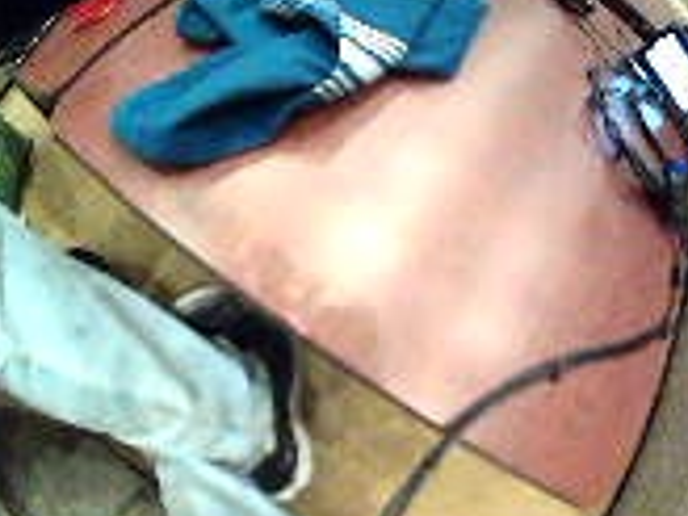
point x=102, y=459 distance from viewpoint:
465mm
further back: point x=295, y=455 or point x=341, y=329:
point x=295, y=455
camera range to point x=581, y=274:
240mm
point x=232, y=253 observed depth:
214mm
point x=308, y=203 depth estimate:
226mm
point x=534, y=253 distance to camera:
237mm
